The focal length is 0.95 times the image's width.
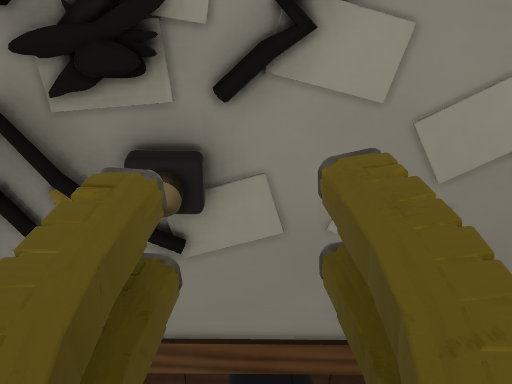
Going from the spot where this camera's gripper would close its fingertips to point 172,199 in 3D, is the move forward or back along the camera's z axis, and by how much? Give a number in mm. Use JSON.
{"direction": "forward", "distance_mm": 268}

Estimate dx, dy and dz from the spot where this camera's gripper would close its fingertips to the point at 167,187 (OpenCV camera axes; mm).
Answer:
(-72, -16, 266)

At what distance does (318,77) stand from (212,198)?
154 millimetres

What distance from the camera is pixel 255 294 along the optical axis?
543mm

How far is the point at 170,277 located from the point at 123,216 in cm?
3.5

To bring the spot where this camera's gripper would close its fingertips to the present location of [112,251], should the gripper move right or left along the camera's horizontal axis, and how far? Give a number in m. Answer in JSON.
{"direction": "left", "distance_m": 0.029}

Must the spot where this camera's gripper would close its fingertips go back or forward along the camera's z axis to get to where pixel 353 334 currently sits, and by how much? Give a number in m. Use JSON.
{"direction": "back", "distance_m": 0.020}

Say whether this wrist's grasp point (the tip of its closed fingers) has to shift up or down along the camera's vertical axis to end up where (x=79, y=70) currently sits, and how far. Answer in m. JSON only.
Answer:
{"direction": "up", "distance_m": 0.108}

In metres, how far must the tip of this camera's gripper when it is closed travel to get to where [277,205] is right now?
0.34

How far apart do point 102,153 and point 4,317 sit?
0.39 meters

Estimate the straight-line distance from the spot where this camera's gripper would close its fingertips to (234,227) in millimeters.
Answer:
351

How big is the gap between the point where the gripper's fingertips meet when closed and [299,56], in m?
0.30

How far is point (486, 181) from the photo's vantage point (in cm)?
47.6

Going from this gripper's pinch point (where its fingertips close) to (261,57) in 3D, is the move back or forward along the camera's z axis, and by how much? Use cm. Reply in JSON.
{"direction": "forward", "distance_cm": 24.7}

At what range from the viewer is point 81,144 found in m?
0.45

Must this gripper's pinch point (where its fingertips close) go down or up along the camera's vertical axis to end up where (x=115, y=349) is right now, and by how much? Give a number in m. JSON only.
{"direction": "down", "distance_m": 0.027}

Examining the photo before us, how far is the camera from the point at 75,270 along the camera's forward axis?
0.331ft

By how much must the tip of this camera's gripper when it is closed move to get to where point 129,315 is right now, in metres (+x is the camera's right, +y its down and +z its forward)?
(-0.031, 0.021, -0.016)

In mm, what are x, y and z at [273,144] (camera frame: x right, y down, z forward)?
(16, -44, 455)

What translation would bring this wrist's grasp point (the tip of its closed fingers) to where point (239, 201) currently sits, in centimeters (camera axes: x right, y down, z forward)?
(-1.3, -0.3, 33.5)
